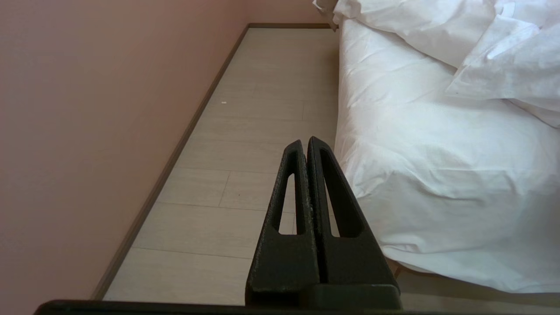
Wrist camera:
Range to the spot at pixel x=266, y=53, in centimetres? 219.2 centimeters
Is the spot at pixel x=199, y=199 out past 200 centimeters from the camera? Write 1 for yes and 0 for no. 0
Find which of the pale wood floor at x=244, y=144 and the spot at pixel x=63, y=92 lies farther from the camera. the pale wood floor at x=244, y=144
How far does the spot at pixel x=237, y=194 lie from the point of view of this shot, in centimetres? 115.4 centimeters
Farther one, the spot at pixel x=282, y=48 or the spot at pixel x=444, y=95? the spot at pixel x=282, y=48
Quick one: depth of the spot at pixel x=498, y=286, in centimetres? 57.5 centimeters
